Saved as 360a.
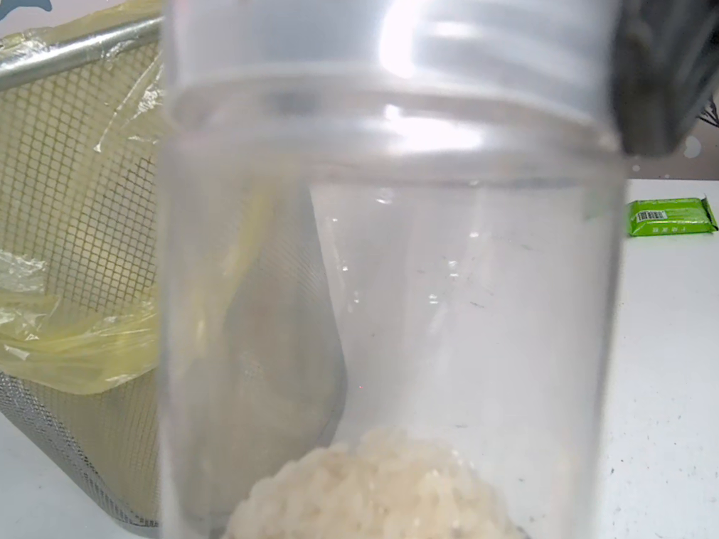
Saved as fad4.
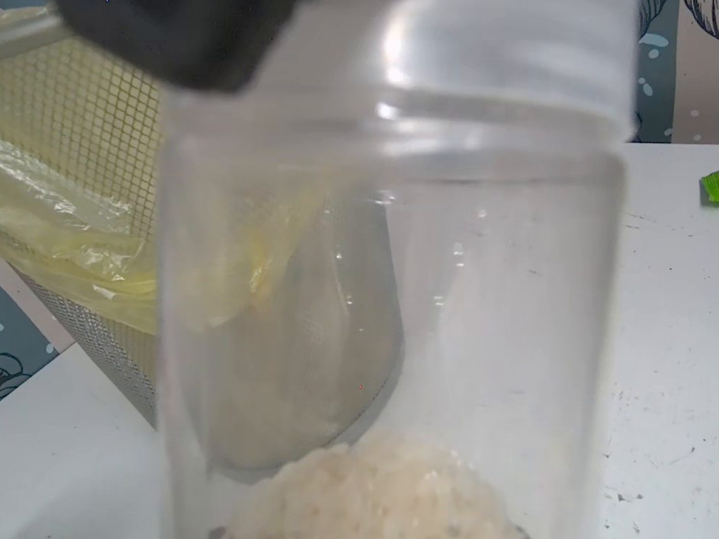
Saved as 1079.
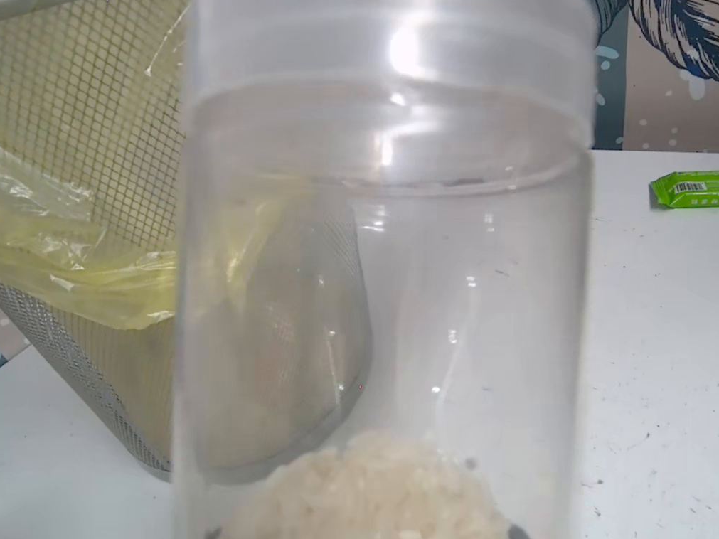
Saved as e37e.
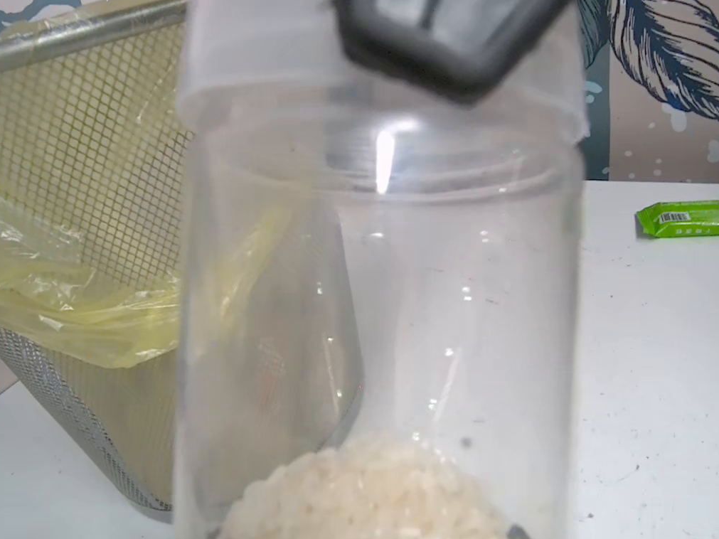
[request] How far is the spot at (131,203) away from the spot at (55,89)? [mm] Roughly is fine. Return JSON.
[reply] {"estimate_mm": 48}
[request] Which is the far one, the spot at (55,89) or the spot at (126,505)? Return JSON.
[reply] {"estimate": "spot at (126,505)"}
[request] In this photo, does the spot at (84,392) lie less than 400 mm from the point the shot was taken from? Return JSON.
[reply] {"estimate": true}
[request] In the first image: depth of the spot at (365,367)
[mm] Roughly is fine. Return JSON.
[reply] {"estimate_mm": 60}
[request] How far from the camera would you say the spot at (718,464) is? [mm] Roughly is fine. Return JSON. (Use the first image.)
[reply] {"estimate_mm": 285}
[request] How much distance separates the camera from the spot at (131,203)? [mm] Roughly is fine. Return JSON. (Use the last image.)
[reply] {"estimate_mm": 204}
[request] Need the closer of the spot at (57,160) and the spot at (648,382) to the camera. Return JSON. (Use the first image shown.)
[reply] {"estimate": "spot at (57,160)"}
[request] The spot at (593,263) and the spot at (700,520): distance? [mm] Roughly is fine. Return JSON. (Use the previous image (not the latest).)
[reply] {"estimate_mm": 221}
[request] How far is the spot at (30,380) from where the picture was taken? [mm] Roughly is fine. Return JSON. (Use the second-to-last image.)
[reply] {"estimate_mm": 475}
